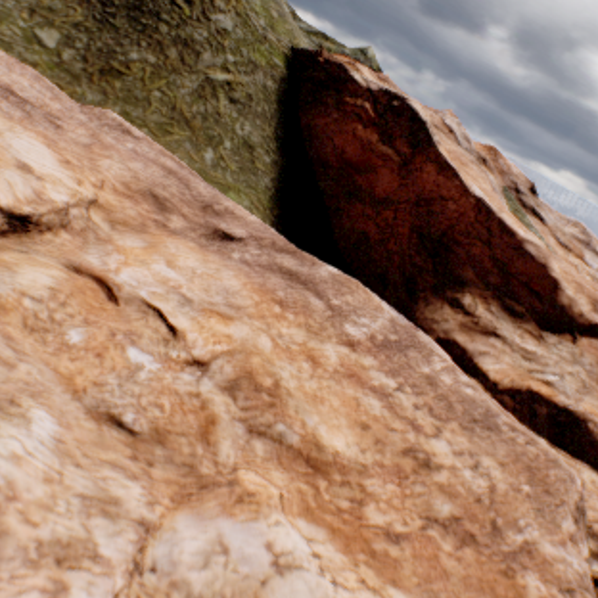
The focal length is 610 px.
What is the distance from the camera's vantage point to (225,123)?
33.0m

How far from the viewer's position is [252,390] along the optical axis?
55.6 ft

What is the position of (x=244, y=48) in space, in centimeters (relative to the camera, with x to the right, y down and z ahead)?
(-334, -1547, 3595)

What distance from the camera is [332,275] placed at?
2298cm

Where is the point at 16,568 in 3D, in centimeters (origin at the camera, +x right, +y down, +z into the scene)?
(-432, 402, 1052)

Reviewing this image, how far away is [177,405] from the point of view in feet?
50.8

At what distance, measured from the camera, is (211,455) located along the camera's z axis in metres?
14.8

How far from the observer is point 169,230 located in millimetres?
21945

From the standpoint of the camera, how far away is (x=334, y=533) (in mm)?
14494

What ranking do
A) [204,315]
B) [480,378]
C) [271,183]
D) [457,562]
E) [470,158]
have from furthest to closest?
[470,158] → [271,183] → [480,378] → [204,315] → [457,562]

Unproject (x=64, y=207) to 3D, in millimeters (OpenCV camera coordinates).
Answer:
(-7269, -2947, 19248)

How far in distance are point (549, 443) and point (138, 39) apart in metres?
28.4

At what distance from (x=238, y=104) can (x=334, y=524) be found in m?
25.6

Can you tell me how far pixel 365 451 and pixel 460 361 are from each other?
15.5 meters

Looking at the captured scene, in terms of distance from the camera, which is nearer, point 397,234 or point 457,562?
point 457,562

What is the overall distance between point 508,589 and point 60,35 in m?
29.8

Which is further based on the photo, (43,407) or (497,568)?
(497,568)

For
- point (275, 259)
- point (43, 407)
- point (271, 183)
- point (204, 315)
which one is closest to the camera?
point (43, 407)

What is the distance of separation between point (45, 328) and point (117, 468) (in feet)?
14.6

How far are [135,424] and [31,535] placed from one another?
3666 millimetres

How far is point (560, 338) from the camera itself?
34951 millimetres

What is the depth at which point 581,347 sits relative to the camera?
3470cm
